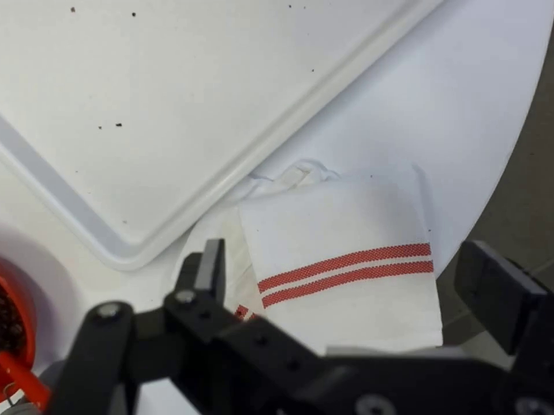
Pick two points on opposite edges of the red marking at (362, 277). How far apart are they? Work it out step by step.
Physical span ≈ 14.5 cm
Edges: (262, 299), (431, 262)
Span in the image = √((431 - 262)² + (299 - 262)²) = 173 px
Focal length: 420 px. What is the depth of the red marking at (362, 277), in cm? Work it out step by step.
Distance = focal length × physical span / span in the image = 420 × 14.5 / 173 = 35.2 cm
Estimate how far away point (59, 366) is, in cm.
42.1
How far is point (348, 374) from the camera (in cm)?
8.0
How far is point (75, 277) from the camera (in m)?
0.405
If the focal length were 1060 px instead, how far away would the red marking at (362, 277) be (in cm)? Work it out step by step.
Distance = focal length × physical span / span in the image = 1060 × 14.5 / 173 = 88.8 cm
